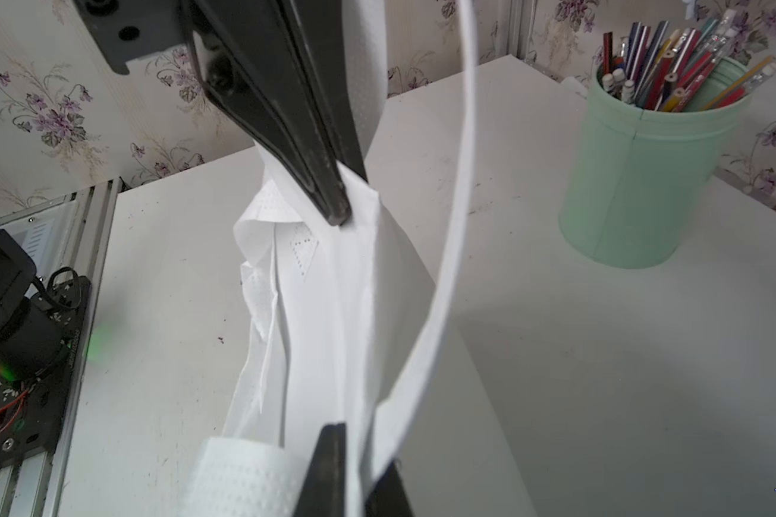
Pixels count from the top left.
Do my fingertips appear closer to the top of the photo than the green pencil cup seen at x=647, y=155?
no

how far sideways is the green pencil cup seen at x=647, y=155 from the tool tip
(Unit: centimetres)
right by 22.9 cm

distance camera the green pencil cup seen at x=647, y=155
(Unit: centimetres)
about 30.6 cm

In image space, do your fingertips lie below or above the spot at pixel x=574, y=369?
below

